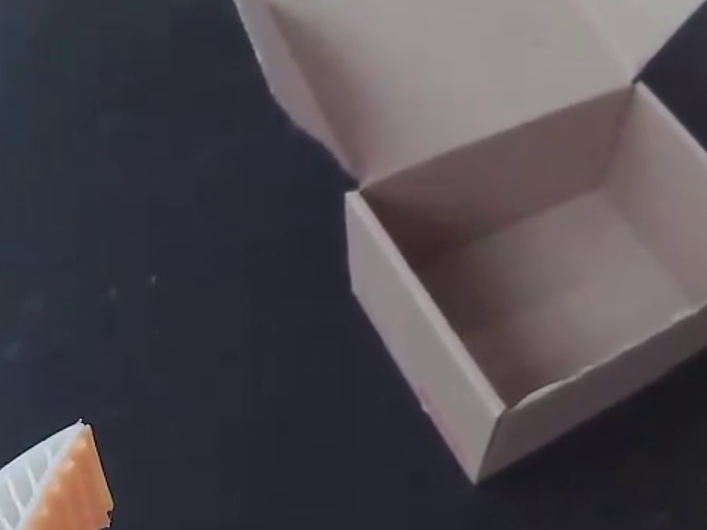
I'm trying to tell which is farther from the camera, the surface at column 623, row 9 or the surface at column 180, row 232.
Answer: surface at column 180, row 232
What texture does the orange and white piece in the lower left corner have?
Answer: It has a ribbed texture, with a row of ridges along it.
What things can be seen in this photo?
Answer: An open cardboard box on a dark surface, and a ribbed orange and white gripper finger at the edge.
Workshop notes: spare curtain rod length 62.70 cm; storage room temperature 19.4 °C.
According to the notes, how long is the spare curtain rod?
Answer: The spare curtain rod is 62.70 cm long.
is the box @ column 421, row 373 closer than 80 centimetres to the camera
True or false?
Answer: true
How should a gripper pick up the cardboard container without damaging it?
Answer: It should pinch one of the upright walls gently so the thin cardboard doesn't crush.
